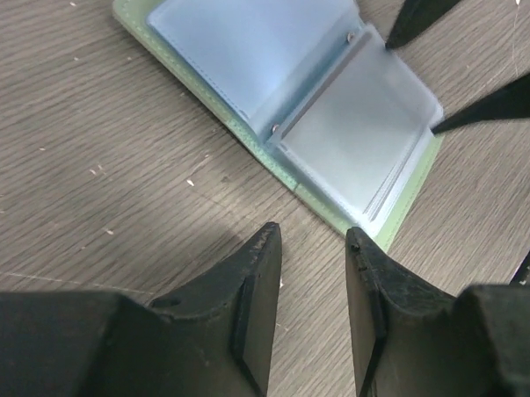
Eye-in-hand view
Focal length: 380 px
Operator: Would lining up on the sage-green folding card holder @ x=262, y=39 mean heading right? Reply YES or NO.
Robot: NO.
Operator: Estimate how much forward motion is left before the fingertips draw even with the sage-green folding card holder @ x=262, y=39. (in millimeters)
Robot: 75 millimetres.
